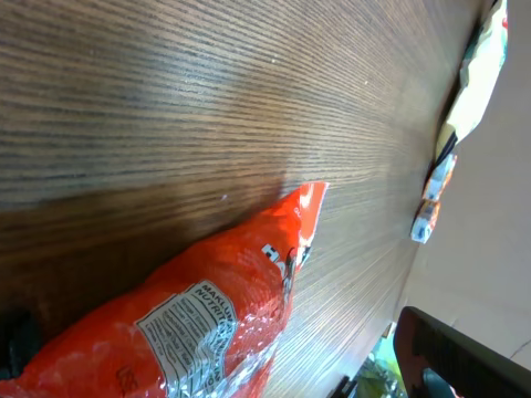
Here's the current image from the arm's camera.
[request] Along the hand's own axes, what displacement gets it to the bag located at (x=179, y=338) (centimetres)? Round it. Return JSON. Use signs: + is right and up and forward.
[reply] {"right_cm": -1, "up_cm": 0, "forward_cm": 0}
